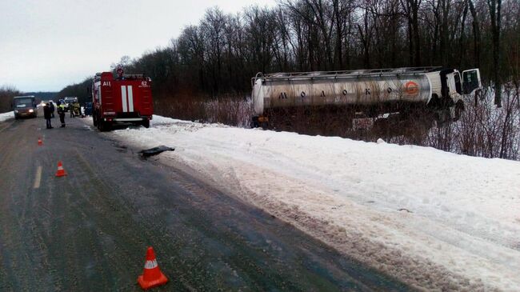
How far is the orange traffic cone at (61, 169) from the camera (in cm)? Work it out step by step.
Edges: (61, 161), (59, 177)
Physical span ≈ 37.8 cm
Span in the image = √((61 - 59)² + (177 - 161)²) = 16 px
Focal length ≈ 390 px
Depth = focal length × physical span / span in the image = 390 × 37.8 / 16 = 921.4 cm
